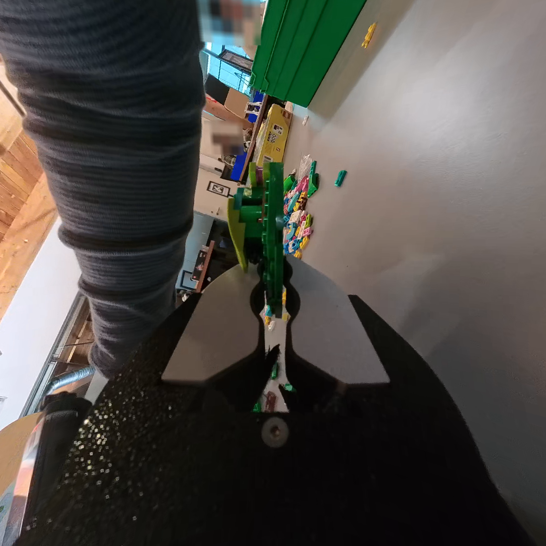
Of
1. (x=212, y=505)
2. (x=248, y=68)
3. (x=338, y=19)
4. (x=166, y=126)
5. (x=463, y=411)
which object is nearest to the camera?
(x=212, y=505)

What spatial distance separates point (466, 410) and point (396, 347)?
0.143 ft

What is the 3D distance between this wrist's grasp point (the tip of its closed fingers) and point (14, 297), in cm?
450.8

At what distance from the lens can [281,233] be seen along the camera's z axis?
0.093 meters

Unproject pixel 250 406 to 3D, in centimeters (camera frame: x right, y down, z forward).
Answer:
(-1.9, 11.1, 19.1)

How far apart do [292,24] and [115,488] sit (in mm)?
532

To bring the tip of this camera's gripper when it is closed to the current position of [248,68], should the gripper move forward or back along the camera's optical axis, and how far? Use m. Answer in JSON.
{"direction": "forward", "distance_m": 1.461}

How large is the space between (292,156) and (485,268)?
1.574 feet

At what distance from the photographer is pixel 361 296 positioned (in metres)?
0.158

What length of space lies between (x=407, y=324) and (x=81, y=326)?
4570 millimetres

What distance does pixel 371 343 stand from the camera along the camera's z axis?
74mm

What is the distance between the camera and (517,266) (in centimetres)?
8.3

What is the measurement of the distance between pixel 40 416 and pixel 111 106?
0.228 metres

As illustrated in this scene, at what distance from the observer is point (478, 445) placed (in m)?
0.079

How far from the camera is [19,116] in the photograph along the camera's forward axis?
7.976 feet

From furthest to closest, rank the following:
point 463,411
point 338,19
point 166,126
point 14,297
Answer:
point 14,297 > point 338,19 > point 166,126 > point 463,411

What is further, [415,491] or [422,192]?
[422,192]

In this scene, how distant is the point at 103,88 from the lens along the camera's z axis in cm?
10.4

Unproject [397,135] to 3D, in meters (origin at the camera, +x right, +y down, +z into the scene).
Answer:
(0.093, -0.103, 0.172)

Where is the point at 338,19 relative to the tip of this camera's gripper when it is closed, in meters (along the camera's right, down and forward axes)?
(0.099, -0.373, 0.202)

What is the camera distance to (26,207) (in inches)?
127.61

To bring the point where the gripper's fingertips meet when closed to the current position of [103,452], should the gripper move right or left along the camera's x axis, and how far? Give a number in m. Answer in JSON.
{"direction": "left", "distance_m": 0.036}

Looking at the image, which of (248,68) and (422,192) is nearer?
(422,192)

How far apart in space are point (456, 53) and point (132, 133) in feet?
0.640

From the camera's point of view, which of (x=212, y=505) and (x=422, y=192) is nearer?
(x=212, y=505)

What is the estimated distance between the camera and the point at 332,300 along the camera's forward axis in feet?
0.302

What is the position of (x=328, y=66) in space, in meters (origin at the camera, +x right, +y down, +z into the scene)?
(0.099, -0.368, 0.407)
